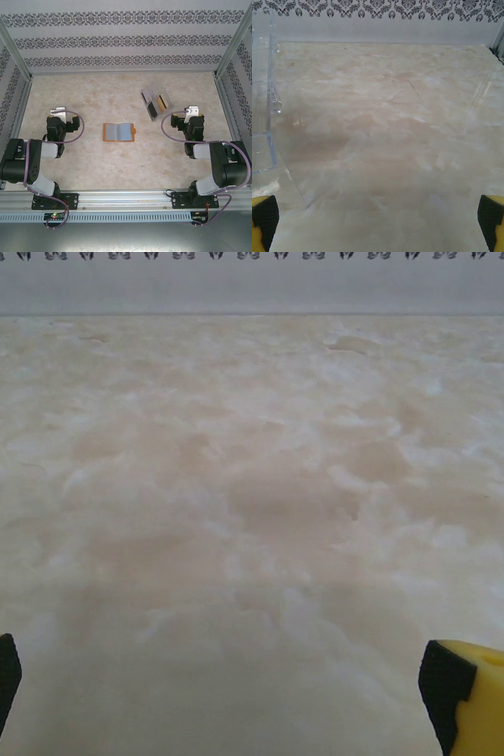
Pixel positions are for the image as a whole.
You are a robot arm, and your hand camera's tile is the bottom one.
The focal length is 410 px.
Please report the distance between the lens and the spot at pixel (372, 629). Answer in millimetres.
The depth is 181mm.

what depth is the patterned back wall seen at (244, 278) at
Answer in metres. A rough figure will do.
0.39m, roughly.

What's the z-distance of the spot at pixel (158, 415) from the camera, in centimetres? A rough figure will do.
About 28cm.

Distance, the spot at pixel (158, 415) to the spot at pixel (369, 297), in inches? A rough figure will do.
I'd say 10in.

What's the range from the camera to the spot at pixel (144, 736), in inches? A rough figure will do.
Its depth is about 6in.

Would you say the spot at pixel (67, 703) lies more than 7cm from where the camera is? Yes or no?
Yes

